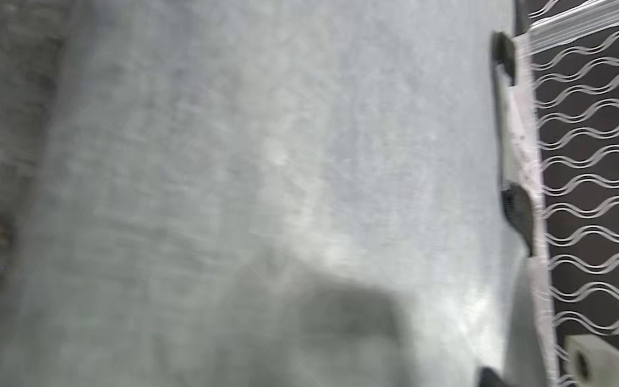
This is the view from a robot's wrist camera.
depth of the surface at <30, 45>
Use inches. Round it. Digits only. 3
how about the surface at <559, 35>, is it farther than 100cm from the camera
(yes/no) no
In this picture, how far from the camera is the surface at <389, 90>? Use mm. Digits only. 109
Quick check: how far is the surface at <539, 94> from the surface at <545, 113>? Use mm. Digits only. 44
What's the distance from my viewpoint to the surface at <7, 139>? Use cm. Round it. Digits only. 8
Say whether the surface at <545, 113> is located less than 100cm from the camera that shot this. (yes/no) yes
